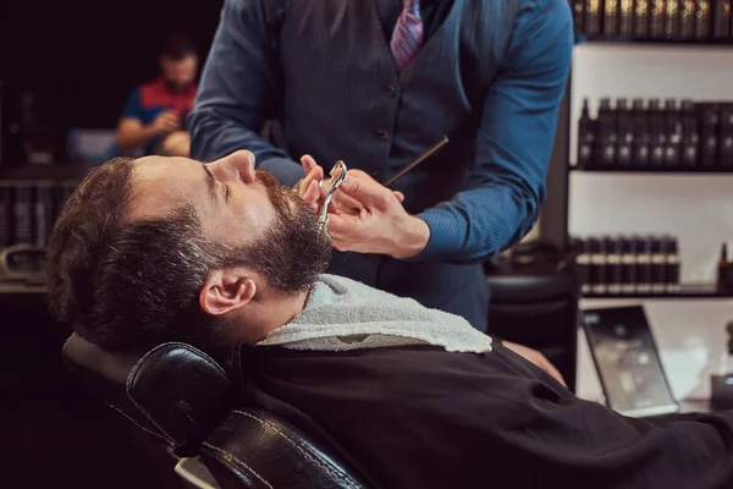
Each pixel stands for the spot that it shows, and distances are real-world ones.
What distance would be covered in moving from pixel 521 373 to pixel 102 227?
639 mm

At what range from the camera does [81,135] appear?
7.39m

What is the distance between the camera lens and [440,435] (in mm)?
1231

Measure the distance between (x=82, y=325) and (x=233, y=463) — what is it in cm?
32

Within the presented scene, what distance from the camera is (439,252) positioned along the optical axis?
181cm

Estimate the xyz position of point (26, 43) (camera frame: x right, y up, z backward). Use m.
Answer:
(-2.77, 1.64, -8.00)

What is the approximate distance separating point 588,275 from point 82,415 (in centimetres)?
245

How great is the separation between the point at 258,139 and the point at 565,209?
112 inches

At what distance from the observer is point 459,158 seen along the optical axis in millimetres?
2051

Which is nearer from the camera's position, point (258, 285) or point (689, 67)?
point (258, 285)

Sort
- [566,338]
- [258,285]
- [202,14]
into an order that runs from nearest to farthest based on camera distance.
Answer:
[258,285], [566,338], [202,14]

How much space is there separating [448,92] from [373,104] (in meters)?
0.15

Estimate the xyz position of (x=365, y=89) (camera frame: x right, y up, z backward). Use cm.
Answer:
(0, 31, -196)

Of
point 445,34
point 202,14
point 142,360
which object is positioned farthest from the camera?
point 202,14

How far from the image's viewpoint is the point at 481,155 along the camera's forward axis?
1.97 metres

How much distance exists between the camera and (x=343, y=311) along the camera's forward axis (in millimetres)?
1410

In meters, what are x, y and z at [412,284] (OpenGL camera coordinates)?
(0.09, -0.08, -2.01)

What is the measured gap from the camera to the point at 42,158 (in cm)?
527

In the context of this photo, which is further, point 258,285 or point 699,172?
point 699,172

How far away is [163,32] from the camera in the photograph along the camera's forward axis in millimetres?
8047

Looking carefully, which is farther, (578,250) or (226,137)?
(578,250)

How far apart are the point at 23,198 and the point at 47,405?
3.16ft

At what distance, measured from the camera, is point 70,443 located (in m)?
3.09
